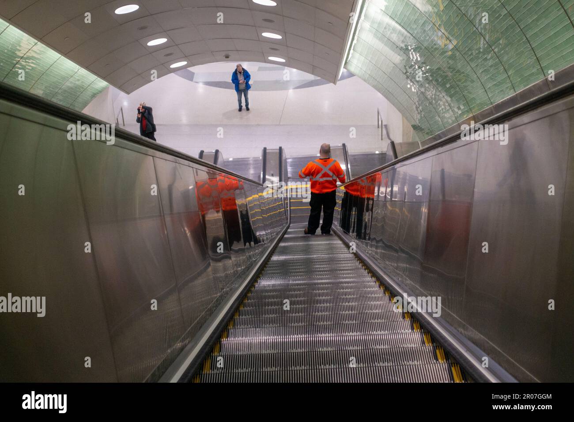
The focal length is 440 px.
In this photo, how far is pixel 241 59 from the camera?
63.7 feet

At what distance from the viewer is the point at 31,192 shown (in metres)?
1.41

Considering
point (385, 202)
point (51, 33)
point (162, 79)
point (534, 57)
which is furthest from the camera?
point (162, 79)

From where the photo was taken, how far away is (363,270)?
5.38 metres

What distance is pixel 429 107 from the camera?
44.9ft

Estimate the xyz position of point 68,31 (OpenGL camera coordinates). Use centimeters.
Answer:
(-630, 519, -1259)

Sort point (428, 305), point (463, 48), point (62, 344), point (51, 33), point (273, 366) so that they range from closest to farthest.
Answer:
point (62, 344), point (273, 366), point (428, 305), point (463, 48), point (51, 33)

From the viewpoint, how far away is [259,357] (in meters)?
2.70

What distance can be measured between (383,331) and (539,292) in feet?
4.63

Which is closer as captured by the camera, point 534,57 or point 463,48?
point 534,57

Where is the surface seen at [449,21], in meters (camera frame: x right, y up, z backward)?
(3.46, 4.05, -9.32)

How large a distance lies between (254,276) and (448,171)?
2.51 m

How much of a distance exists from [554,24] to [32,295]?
7.37m

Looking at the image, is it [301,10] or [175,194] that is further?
[301,10]

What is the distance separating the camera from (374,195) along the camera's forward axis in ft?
20.4

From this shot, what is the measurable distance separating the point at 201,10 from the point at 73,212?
14122mm

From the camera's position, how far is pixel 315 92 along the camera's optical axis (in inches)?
1049

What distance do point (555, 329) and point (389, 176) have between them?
3622 mm

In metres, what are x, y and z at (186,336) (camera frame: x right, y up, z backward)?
(-0.62, -0.77, -2.69)

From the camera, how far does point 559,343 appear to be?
167cm

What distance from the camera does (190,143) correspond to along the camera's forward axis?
22.6 meters

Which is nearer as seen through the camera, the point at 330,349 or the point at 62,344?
the point at 62,344

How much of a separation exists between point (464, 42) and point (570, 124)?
8.65m
